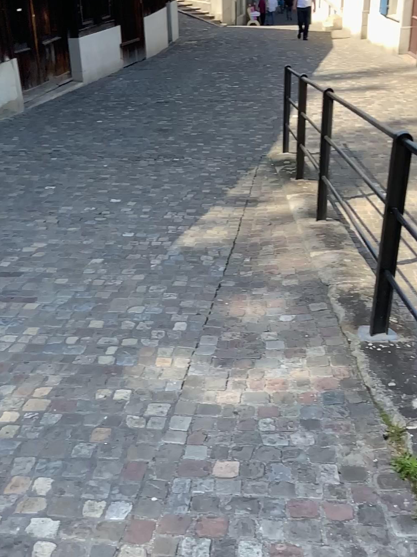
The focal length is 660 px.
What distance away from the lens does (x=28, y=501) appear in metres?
2.23

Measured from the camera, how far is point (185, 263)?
4445mm

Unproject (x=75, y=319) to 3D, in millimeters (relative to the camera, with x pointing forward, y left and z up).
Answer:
(3637, 727, -227)

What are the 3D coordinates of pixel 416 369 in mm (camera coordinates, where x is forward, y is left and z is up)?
(2930, -918, -403)

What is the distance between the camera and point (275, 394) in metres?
2.84

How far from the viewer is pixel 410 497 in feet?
7.15

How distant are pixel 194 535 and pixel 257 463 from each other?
43 centimetres

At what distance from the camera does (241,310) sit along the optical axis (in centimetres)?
370

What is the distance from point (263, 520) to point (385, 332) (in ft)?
4.69

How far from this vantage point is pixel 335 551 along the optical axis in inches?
77.9

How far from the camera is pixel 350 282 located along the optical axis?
3974 mm

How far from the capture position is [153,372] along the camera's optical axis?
3.06m

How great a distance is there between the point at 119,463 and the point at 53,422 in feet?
1.32

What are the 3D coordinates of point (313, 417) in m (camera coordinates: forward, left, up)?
(2.67, -0.42, -0.56)

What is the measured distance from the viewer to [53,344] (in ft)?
11.0
